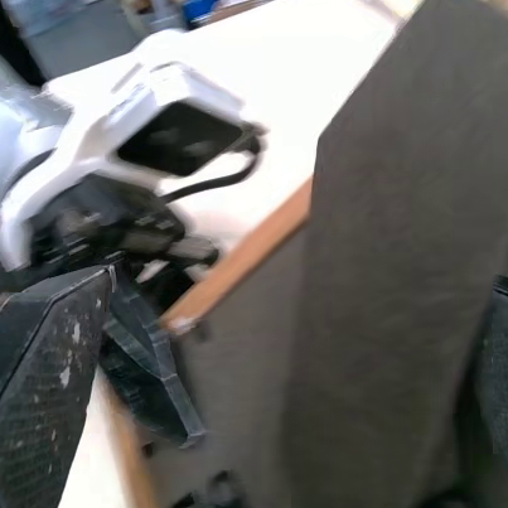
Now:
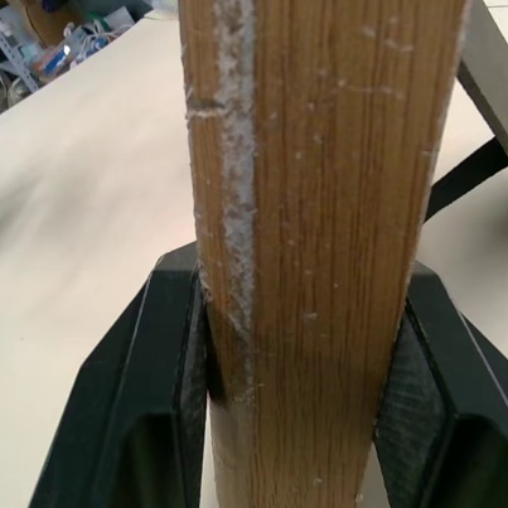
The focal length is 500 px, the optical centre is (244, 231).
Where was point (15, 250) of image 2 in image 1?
hidden
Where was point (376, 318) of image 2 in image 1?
moved
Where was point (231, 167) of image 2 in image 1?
moved
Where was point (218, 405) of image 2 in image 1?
on the gripper
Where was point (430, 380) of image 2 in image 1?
on the gripper
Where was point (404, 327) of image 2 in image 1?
on the gripper
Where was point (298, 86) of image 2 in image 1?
moved
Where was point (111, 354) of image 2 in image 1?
on the gripper
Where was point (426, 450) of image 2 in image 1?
on the gripper
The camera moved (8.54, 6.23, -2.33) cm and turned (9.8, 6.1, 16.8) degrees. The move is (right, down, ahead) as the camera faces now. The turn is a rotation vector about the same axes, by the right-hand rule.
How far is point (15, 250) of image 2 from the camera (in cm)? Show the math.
Match in image 1: hidden, so can't triangulate
Depth ≈ 31.2 cm
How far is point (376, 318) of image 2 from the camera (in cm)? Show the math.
Match in image 1: it moved, so can't triangulate
Depth ≈ 6.5 cm
